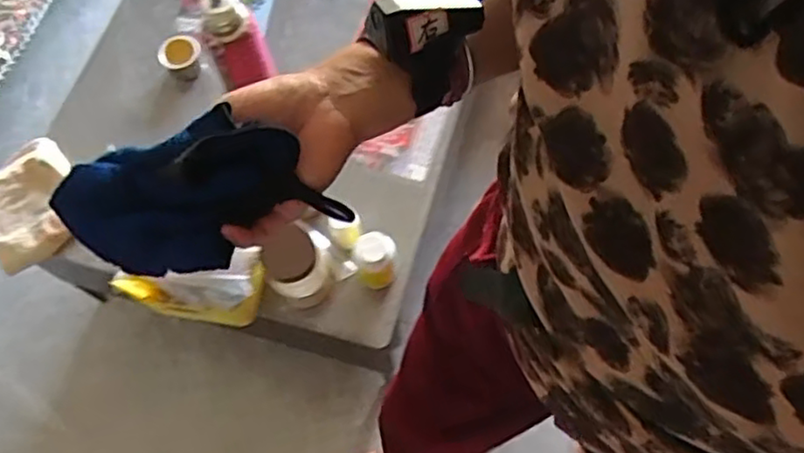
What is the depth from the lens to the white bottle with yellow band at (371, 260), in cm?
103.2
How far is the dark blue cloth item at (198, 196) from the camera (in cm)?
42.0
